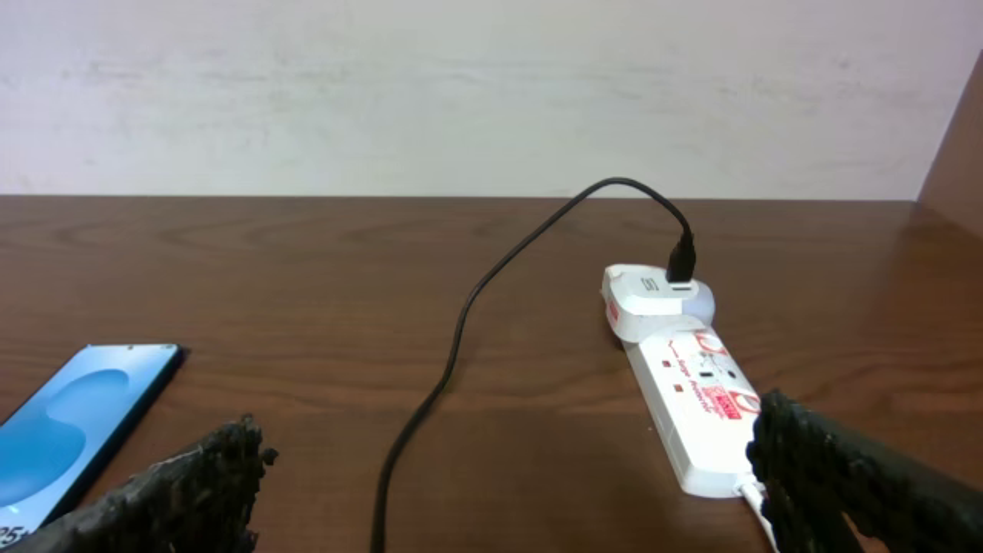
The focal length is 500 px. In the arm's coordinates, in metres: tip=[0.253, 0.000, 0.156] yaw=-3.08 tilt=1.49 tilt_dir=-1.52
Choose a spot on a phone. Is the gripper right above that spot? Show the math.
Phone: at (63, 435)
Going straight down, the gripper lands: below the picture
Offset right in the picture ≈ -0.245 m
Offset up in the picture ≈ 0.141 m
Picture right, in the arm's axes = (cos(yaw), sin(yaw)) = (cos(-3.08), sin(-3.08)) = (-0.998, -0.062)
Picture up, in the arm's axes = (-sin(yaw), cos(yaw)) = (0.062, -0.998)
Move = offset right * picture right + offset up * picture up = -0.245 * (-0.998, -0.062) + 0.141 * (0.062, -0.998) = (0.253, -0.126) m
Goal = tip + move = (0.253, 0.000) + (0.253, -0.126) = (0.506, -0.126) m
Distance to move = sqrt(0.253^2 + (-0.126)^2) = 0.283 m
Lined up (within 0.02 m)? 0.283 >= 0.02, so no
